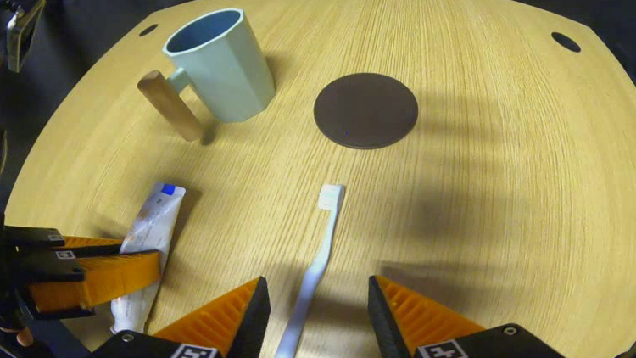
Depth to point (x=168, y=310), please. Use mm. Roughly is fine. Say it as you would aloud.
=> One hundred sixty-four millimetres
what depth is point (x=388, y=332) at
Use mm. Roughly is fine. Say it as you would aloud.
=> Ninety-two millimetres
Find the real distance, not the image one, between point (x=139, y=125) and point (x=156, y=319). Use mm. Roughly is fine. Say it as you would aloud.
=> Two hundred thirty-eight millimetres
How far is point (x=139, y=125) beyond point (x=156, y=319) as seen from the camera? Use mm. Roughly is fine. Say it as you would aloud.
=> One hundred three millimetres
